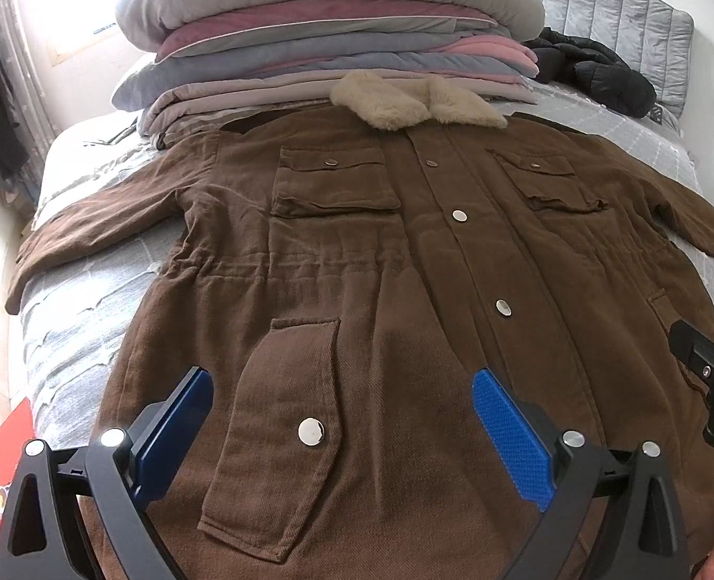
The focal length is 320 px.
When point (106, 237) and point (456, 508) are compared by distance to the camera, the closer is point (456, 508).
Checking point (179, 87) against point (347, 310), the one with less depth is point (347, 310).
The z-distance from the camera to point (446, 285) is 24.2 centimetres.
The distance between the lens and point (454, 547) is 12.1 centimetres.
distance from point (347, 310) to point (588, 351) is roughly 18.8 centimetres
